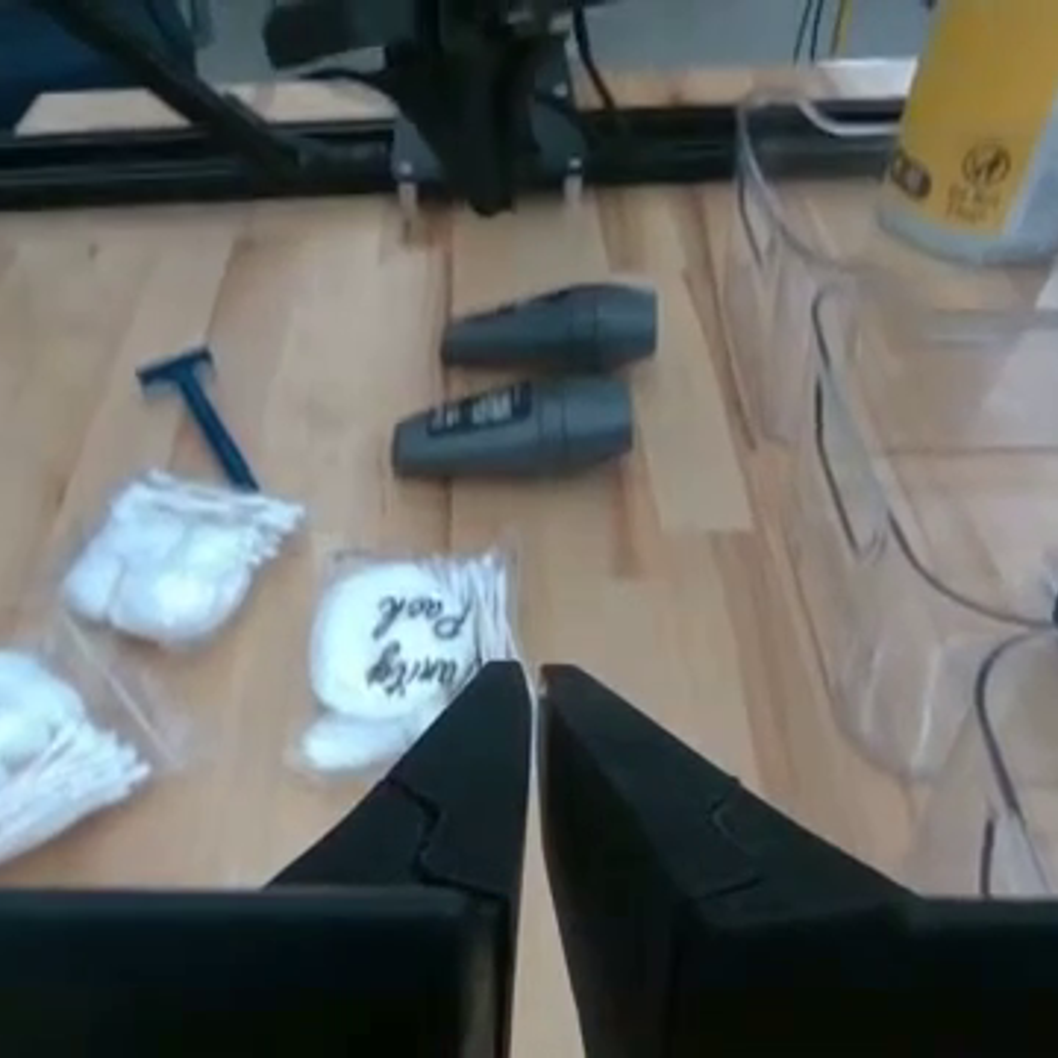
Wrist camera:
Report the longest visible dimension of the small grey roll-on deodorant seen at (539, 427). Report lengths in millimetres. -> 106 millimetres.
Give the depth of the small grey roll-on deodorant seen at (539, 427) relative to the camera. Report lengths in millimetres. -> 420 millimetres.
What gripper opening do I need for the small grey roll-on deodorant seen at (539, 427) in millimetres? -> 38 millimetres.
